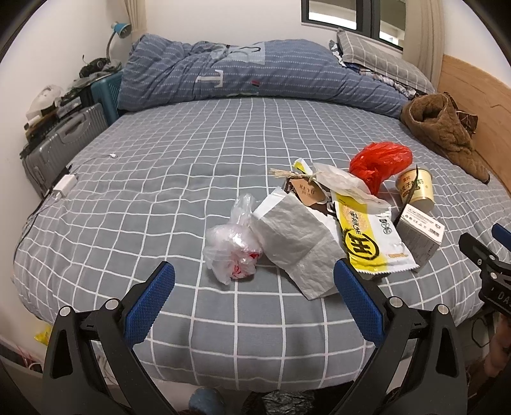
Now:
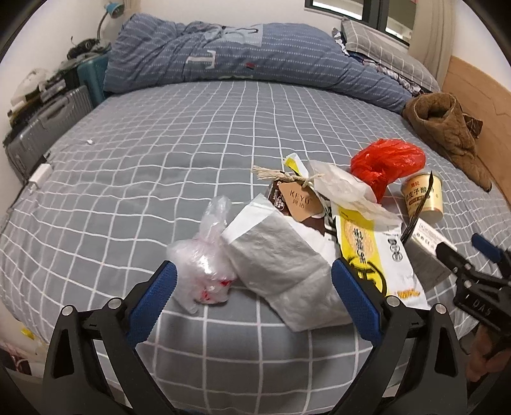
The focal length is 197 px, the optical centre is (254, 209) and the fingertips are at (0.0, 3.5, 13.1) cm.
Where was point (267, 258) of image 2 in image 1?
[286, 228]
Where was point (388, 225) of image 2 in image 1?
[379, 208]
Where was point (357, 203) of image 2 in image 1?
[351, 192]
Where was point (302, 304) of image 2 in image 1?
[314, 269]
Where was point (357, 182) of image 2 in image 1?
[351, 177]
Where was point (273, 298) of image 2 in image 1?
[291, 268]
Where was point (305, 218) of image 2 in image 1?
[312, 204]
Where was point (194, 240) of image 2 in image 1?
[229, 224]
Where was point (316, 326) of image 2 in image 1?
[327, 292]
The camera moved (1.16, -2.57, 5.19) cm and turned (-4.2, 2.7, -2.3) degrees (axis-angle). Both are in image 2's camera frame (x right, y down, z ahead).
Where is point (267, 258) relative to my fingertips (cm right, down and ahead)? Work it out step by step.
Same point in image 1: (286, 228)
Lens distortion: small
Corrected for the turn = (286, 228) rotated by (4.2, -2.7, 2.3) degrees = (276, 214)
Disparity in y = 214 − 258 = -44 px
Pixels from centre = 214 − 209 = 5 px
Depth = (focal length × move down − pixels from centre × move ahead) ÷ disparity = (197 × (-2.57) − 5 × 5.19) ÷ (-44) = (-506.29 − 25.95) ÷ (-44) = -532.24 ÷ (-44) = 12.1 cm
Right of the camera = (x − centre x) × depth ÷ focal length = (267 − 254) × 12.1 ÷ 197 = 0.8 cm
Down from the camera = (y − centre y) × depth ÷ focal length = (258 − 209) × 12.1 ÷ 197 = 3.0 cm
From the fingertips = (right, down, depth) − fingertips = (0.8, 3.0, 12.1) − (0.0, 3.5, 13.1) = (0.8, -0.5, -1.0) cm
Would the fingertips close on that exact spot? yes
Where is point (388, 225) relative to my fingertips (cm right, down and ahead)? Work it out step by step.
Same point in image 1: (379, 208)
Lens distortion: large, but it mostly cancels out here
Corrected for the turn = (379, 208) rotated by (4.2, -2.7, 2.3) degrees = (367, 198)
Disparity in y = 198 − 225 = -27 px
Pixels from centre = 198 − 209 = -11 px
Depth = (focal length × move down − pixels from centre × move ahead) ÷ disparity = (197 × (-2.57) − (-11) × 5.19) ÷ (-27) = (-506.29 − (-57.09)) ÷ (-27) = -449.2 ÷ (-27) = 16.6 cm
Right of the camera ≈ 13.7 cm
Down from the camera ≈ 1.6 cm
From the fingertips = (right, down, depth) − fingertips = (13.7, 1.6, 16.6) − (0.0, 3.5, 13.1) = (13.7, -1.9, 3.5) cm
Would the fingertips close on that exact spot? no
